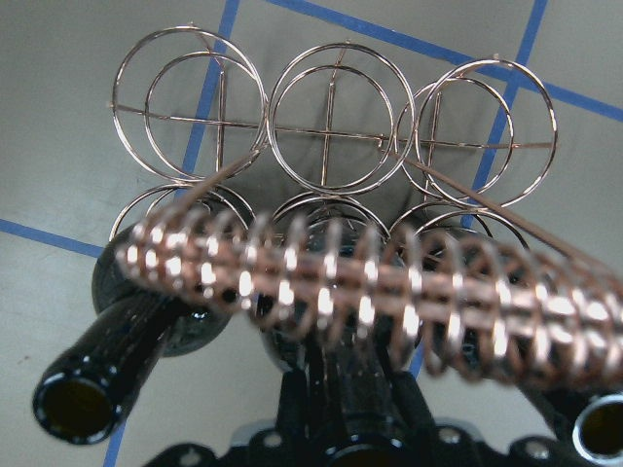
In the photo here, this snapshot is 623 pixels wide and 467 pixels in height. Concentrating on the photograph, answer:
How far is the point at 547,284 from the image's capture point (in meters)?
0.159

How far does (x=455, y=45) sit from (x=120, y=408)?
346 mm

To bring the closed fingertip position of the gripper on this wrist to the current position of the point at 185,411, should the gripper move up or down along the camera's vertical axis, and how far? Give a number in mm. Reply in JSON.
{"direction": "down", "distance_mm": 100}

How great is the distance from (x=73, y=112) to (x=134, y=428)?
10.83 inches

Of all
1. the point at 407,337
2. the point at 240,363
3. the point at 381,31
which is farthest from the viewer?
the point at 240,363

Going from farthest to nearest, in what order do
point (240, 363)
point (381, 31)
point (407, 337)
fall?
point (240, 363), point (381, 31), point (407, 337)

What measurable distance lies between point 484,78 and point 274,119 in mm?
172

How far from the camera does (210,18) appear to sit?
0.348 m

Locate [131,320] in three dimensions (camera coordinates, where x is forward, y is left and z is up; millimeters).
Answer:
(152, 63, -31)

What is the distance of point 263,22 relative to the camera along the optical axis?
0.349 meters

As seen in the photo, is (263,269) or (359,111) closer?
(263,269)

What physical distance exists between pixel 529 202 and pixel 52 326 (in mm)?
418

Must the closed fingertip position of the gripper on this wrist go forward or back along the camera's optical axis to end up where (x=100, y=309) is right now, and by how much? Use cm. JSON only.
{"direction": "forward", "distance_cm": 2.9}

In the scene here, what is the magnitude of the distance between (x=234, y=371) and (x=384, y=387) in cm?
29.2

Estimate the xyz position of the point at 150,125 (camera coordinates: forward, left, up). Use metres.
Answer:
(0.359, 0.133, 0.084)

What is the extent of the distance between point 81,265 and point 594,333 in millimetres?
368

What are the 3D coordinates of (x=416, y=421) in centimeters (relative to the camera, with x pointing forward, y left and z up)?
(12.2, -2.7, -5.2)

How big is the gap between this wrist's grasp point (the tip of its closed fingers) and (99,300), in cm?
11.2

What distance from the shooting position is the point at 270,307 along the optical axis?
0.587ft

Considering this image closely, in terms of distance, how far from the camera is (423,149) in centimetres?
36.6

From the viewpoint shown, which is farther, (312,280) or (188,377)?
(188,377)

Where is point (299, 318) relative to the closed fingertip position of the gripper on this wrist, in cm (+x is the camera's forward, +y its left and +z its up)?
(0.5, 1.7, 2.8)

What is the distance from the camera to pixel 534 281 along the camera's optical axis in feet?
0.507

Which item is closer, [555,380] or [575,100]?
[555,380]

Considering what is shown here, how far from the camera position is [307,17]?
350 mm

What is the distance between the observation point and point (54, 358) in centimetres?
38.6

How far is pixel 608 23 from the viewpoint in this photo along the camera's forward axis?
359 millimetres
